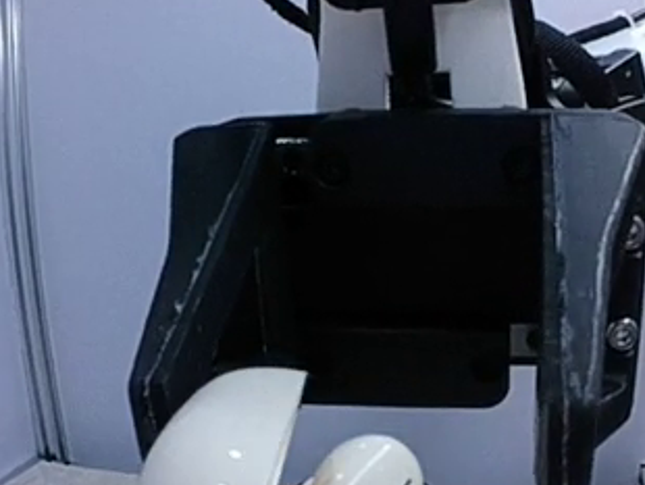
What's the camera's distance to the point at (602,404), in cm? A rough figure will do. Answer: 9 centimeters
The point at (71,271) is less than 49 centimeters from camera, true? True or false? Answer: false
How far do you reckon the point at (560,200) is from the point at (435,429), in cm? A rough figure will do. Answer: 69 centimeters
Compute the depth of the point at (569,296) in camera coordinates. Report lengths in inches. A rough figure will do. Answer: 4 inches
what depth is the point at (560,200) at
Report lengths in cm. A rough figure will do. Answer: 12 centimeters
